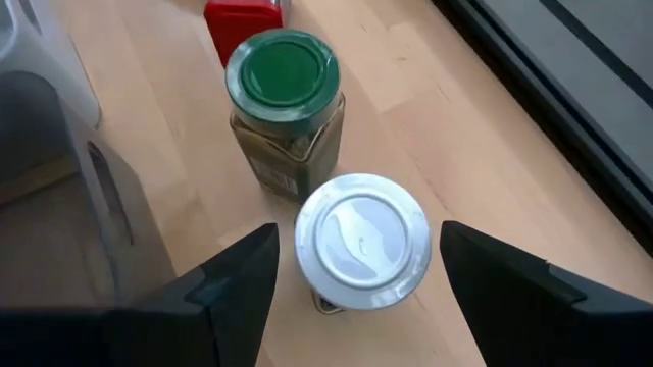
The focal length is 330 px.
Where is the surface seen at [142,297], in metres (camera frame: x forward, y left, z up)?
(0.135, 0.075, -0.047)

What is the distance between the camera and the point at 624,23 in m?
0.275

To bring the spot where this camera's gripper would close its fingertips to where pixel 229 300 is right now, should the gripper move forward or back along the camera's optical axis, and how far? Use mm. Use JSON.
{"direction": "back", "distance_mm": 42}

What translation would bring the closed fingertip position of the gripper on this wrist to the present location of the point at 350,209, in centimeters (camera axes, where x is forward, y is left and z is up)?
(0.9, 0.2, 0.9)

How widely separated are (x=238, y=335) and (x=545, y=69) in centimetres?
27.6

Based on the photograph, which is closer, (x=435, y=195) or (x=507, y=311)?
(x=507, y=311)

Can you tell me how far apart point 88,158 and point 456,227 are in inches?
6.16

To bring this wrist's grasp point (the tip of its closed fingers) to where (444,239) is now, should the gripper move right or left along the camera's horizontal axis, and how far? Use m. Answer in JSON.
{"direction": "right", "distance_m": 0.026}

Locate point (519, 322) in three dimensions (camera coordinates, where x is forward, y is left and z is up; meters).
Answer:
(0.069, -0.041, -0.030)

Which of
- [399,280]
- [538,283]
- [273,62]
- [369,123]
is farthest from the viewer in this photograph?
[369,123]

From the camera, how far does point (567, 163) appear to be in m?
0.235

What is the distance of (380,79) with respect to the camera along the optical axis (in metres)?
0.258

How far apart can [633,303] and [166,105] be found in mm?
270

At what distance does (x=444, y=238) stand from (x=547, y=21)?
0.272 metres

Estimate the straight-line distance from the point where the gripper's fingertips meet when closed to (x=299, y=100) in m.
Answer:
0.055

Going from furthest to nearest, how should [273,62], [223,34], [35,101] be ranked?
[223,34]
[35,101]
[273,62]

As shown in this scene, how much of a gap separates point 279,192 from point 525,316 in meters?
0.166

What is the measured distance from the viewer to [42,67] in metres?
0.182

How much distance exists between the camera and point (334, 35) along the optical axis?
0.893 ft

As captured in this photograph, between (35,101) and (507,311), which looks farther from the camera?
(35,101)

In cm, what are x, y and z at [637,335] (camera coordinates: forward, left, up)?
(4.6, -4.4, -2.2)

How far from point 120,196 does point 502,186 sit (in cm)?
23.1

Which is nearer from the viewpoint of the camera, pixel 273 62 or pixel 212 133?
pixel 273 62

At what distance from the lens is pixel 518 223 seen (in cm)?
22.0

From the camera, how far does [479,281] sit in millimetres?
83

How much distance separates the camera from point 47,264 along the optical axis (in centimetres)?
20.6

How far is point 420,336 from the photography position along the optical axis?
0.647 feet
